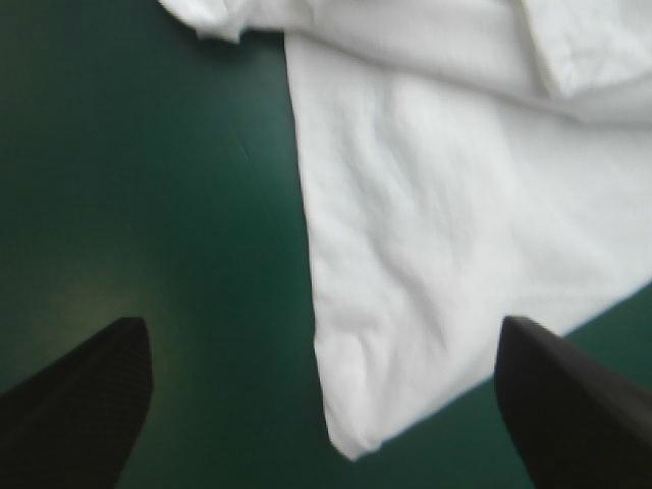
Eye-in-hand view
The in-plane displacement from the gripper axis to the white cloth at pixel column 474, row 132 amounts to 3.1 in to the right and 0.8 in up.
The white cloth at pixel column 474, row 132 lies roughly 7.2 in from the fingertips.
